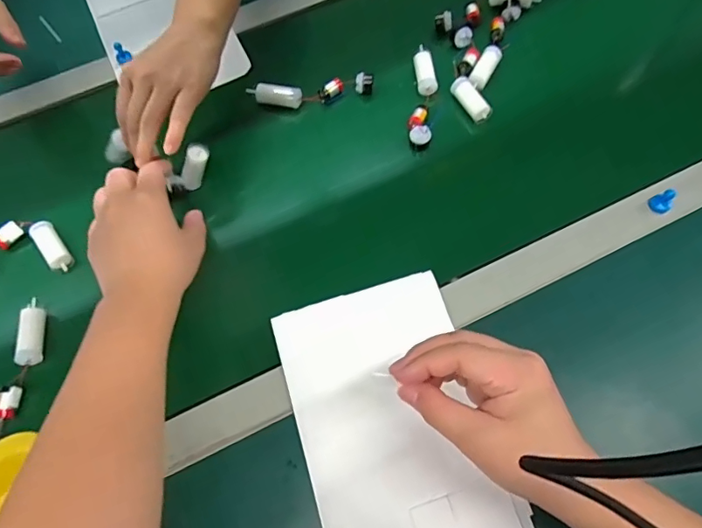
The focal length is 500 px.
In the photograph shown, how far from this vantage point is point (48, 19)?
2.128 feet

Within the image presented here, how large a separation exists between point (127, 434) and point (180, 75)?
0.31 m

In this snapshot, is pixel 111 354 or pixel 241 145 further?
pixel 241 145

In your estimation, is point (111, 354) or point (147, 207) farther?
point (147, 207)

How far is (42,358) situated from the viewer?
0.45m

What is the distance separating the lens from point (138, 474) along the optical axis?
0.31m

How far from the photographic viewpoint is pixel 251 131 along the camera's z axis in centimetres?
58.1

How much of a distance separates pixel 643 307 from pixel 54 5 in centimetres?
79.1

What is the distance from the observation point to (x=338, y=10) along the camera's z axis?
0.66m

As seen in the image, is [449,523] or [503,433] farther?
[449,523]

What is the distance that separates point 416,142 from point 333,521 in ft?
1.19

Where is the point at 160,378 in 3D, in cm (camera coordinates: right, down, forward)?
(-13.5, 8.1, 35.2)

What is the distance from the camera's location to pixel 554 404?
0.980 ft

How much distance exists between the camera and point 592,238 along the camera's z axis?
479mm

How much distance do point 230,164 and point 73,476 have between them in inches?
14.84

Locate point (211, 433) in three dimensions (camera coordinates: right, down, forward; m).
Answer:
(-0.120, 0.145, 0.428)

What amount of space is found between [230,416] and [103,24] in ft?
1.74

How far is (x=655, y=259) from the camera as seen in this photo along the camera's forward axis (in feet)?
1.50

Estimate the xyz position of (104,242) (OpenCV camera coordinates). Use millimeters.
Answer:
(-207, -18, 418)

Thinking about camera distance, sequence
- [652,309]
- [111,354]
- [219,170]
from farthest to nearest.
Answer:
[219,170]
[652,309]
[111,354]

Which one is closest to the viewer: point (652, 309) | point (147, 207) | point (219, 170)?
point (147, 207)

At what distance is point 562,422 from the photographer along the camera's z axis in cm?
29.9

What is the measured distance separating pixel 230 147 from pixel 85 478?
38.6 cm
